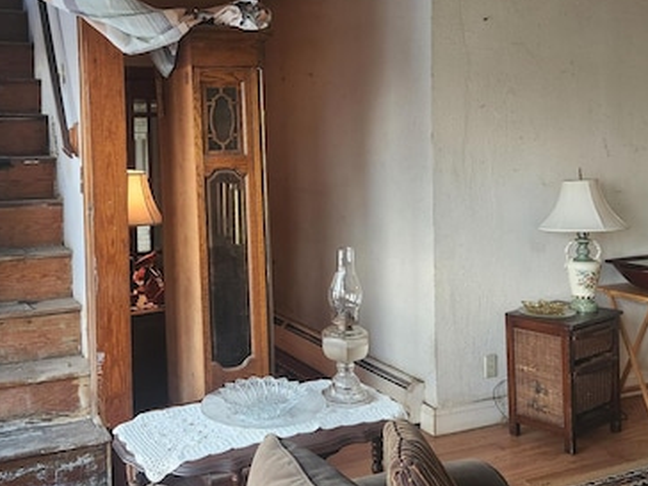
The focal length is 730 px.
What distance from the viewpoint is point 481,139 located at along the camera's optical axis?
3786 millimetres

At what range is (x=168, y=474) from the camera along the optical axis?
1.94 m

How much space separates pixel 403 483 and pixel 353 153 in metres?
3.02

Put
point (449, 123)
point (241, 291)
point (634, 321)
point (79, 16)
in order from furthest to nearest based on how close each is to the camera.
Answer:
1. point (634, 321)
2. point (449, 123)
3. point (241, 291)
4. point (79, 16)

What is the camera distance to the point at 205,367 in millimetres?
2973

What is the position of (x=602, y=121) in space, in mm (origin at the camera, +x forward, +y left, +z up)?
(4133, -1501, 668)

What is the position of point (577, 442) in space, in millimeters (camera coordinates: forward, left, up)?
(3700, -1171, -920)

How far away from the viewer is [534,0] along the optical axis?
151 inches

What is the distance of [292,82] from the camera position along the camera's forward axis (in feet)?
16.0

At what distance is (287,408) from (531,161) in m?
2.31

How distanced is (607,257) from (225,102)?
2.45 metres

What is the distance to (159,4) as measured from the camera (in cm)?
502

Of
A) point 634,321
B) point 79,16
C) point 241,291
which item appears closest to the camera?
point 79,16

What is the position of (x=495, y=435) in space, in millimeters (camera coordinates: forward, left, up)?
(3817, -826, -930)

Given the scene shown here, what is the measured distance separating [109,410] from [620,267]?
2.78 m

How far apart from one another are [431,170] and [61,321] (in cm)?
190

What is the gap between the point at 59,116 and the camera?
10.5 feet

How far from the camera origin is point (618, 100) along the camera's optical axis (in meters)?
4.17

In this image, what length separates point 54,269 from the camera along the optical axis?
3.09 metres

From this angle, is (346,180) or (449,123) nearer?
(449,123)

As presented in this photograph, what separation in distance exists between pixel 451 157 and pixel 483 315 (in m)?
0.84

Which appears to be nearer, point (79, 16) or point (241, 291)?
point (79, 16)

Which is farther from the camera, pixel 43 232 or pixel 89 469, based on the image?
pixel 43 232
